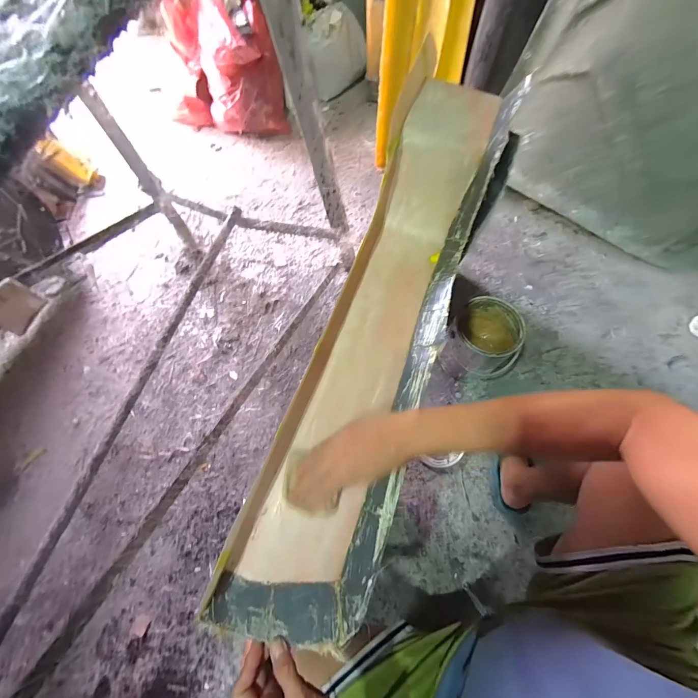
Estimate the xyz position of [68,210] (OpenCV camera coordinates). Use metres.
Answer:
(-1.142, -0.563, 1.262)

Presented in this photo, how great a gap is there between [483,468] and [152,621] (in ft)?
2.881

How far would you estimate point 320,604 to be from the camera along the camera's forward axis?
36.1cm

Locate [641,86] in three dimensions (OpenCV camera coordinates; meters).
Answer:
(0.680, -0.610, 0.718)

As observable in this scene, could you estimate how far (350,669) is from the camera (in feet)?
1.544

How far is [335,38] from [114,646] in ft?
6.733

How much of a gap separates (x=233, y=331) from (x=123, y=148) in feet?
1.971

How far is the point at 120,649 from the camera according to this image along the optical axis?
2.313ft

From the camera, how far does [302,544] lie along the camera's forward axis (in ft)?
1.286

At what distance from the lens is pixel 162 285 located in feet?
3.542

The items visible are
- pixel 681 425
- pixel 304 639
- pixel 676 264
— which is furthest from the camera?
pixel 676 264

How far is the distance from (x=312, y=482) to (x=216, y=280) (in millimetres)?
913

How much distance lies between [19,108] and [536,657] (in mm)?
617

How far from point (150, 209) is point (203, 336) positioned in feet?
1.594

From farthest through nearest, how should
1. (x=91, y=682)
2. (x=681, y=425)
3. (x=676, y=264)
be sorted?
(x=676, y=264) > (x=91, y=682) > (x=681, y=425)

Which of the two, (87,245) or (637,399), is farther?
(87,245)

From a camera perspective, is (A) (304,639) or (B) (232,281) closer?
(A) (304,639)

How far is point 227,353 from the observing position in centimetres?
97.6

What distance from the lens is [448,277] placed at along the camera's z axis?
50.2cm

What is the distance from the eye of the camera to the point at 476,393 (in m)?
0.885

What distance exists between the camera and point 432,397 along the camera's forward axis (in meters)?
0.885

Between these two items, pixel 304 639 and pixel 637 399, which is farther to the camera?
pixel 304 639

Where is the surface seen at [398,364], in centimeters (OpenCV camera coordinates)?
(7.5, 2.3, 47.4)
